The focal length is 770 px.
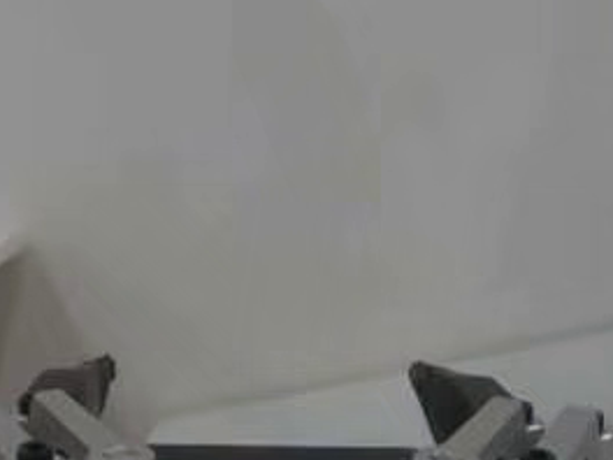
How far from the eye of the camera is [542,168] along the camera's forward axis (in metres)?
0.683

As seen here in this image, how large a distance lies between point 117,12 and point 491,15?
1.058ft

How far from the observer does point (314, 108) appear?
0.672 metres

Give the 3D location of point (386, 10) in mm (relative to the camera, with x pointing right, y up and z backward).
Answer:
(67, 187, -651)

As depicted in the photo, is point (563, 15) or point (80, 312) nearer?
point (563, 15)

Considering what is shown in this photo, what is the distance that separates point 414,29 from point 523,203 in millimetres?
180

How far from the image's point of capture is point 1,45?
66.2 centimetres

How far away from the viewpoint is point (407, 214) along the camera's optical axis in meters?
0.694

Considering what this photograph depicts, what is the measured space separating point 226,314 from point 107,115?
0.705ft

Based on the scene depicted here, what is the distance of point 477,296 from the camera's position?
71.1cm

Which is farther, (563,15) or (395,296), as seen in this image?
(395,296)

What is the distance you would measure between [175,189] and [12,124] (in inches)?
6.41

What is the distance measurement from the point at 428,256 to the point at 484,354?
0.103 metres

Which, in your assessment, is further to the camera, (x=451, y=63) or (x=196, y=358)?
(x=196, y=358)

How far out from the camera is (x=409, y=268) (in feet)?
2.316

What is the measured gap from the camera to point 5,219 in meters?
0.702

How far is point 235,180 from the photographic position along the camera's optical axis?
0.688 m

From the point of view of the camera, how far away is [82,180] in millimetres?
691

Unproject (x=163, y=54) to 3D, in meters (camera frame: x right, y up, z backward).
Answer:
(-0.127, 0.155, -0.662)

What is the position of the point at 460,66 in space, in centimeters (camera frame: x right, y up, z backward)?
(13.1, 14.1, -66.2)

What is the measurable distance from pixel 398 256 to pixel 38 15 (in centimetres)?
39.0
